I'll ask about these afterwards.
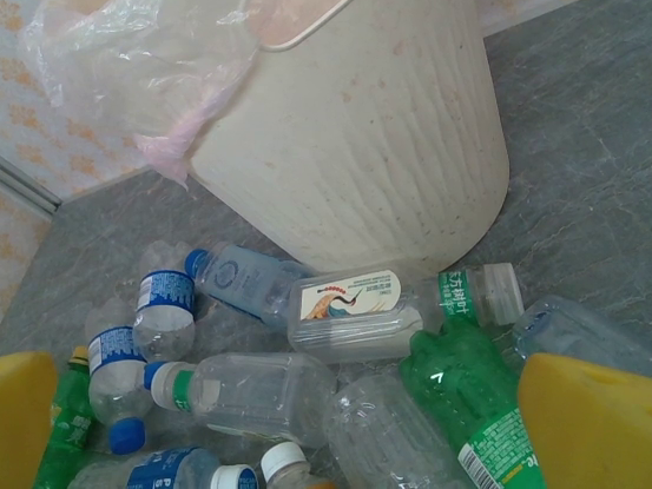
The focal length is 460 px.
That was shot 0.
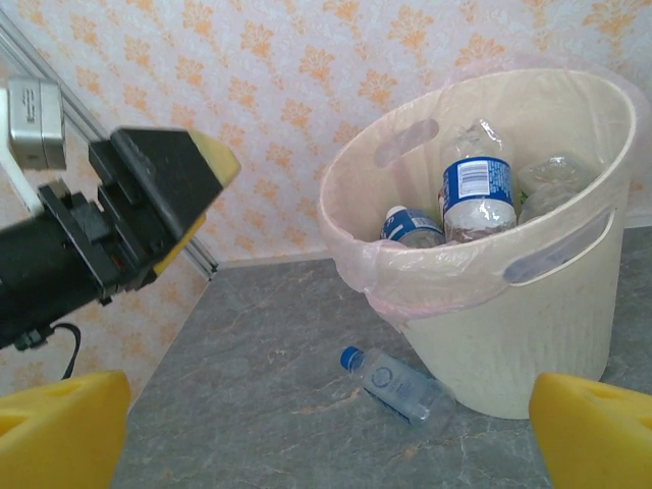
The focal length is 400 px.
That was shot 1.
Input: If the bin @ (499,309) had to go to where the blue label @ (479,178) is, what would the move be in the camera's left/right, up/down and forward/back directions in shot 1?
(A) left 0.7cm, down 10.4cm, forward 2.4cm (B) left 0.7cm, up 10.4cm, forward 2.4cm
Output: B
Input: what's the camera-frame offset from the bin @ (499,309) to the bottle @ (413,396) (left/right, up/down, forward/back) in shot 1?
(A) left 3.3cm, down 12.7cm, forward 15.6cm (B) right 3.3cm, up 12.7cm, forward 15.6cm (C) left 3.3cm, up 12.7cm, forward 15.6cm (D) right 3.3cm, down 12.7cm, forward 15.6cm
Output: A
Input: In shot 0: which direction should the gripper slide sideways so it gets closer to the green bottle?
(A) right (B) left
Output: A
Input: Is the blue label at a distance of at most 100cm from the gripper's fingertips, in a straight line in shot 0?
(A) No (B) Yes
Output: B
